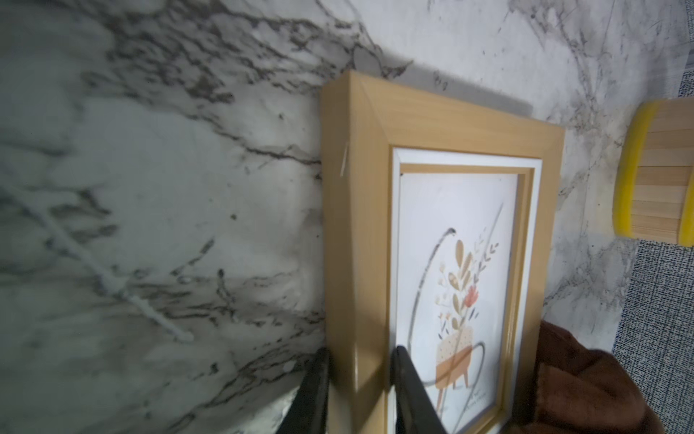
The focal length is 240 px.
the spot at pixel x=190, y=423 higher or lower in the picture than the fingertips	lower
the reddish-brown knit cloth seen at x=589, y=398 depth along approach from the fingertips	0.8 inches
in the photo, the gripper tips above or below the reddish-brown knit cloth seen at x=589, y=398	above
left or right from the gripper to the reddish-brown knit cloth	right
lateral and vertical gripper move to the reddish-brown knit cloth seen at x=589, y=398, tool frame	5.4 inches right, 2.5 inches down
